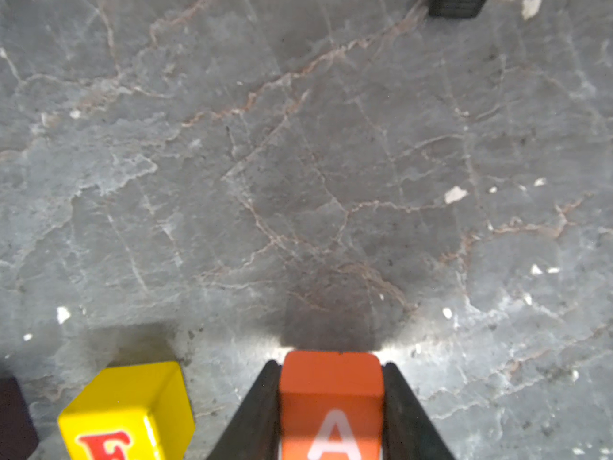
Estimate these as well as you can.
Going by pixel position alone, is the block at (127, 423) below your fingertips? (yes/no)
yes
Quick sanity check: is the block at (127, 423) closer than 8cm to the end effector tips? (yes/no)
yes
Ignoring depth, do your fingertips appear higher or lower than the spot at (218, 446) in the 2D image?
higher
